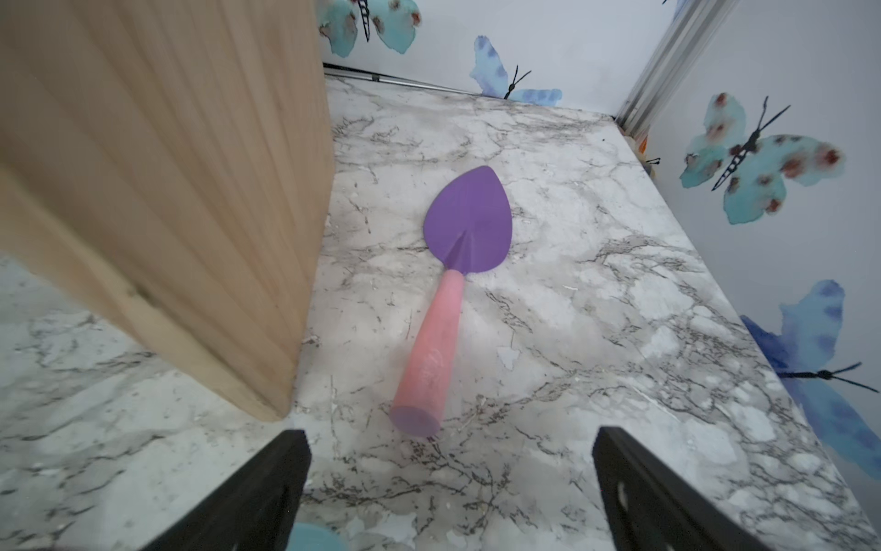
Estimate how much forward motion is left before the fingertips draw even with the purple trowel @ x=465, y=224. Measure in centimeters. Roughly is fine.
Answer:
18
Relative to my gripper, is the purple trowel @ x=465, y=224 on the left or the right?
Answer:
right
